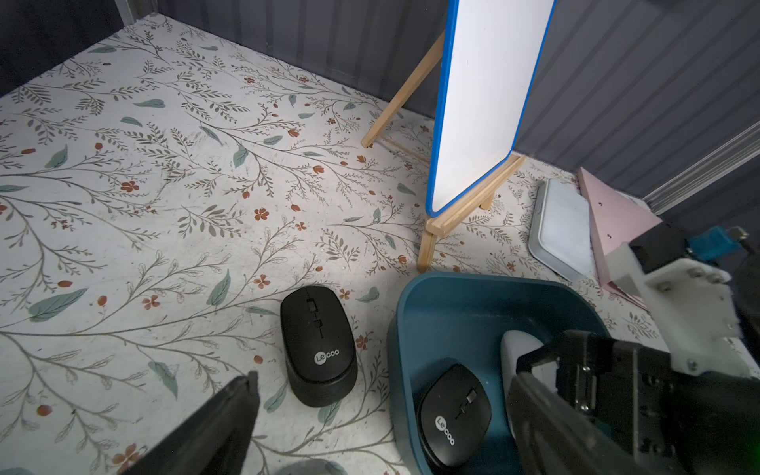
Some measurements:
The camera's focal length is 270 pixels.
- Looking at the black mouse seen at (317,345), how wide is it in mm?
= 58
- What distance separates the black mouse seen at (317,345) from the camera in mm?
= 222
